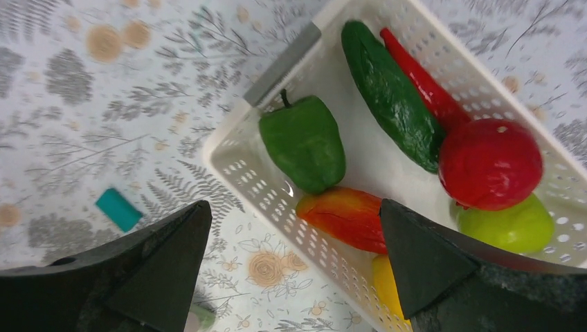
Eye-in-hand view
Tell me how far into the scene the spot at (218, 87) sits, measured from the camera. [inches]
12.9 inches or so.
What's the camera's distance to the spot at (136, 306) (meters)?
0.082 meters.
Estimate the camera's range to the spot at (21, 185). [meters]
That's 0.366 meters.
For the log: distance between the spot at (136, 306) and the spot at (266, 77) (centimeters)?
~19.3 centimeters
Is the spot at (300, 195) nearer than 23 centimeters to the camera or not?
no
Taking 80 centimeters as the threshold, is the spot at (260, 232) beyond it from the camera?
no
